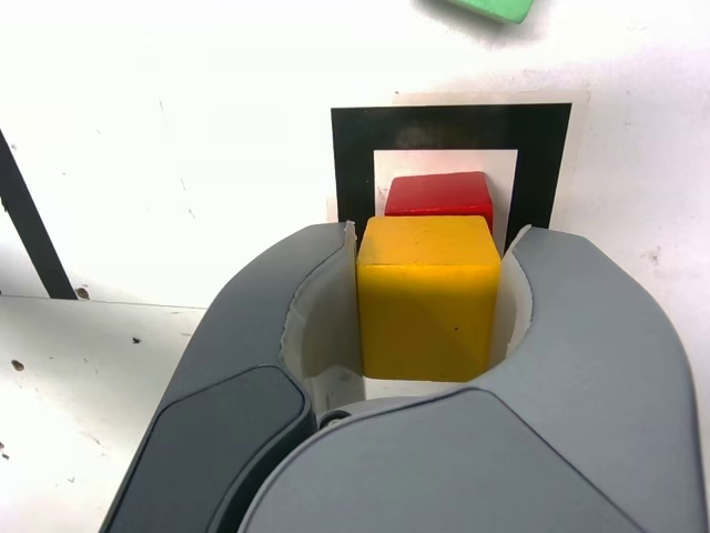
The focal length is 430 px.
**Question:** Now find how far the strip @ (x=28, y=221) is from the yellow cube @ (x=427, y=298).
A. 445 millimetres B. 242 millimetres C. 818 millimetres D. 1504 millimetres
**Answer:** B

**Question:** depth from camera for the strip @ (x=28, y=221)
A. 242 millimetres B. 781 millimetres C. 435 millimetres
**Answer:** A

**Question:** Give the depth of the spot at pixel (x=564, y=112) relative to the camera.
A. 106 millimetres B. 172 millimetres
**Answer:** B

